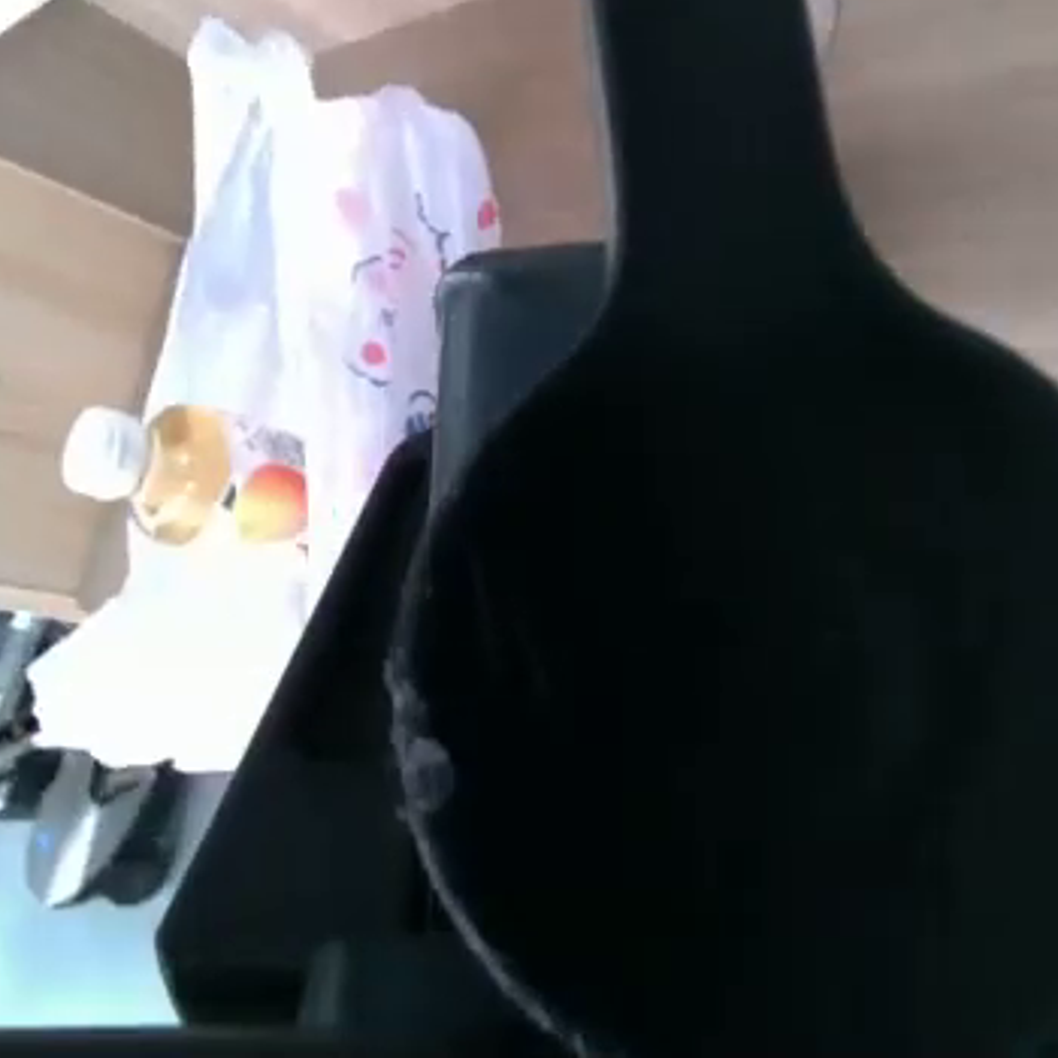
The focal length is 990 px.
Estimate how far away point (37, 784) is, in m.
1.963
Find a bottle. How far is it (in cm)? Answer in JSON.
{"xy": [152, 464], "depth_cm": 45.0}
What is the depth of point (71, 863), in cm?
182.2
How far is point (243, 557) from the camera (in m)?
0.488
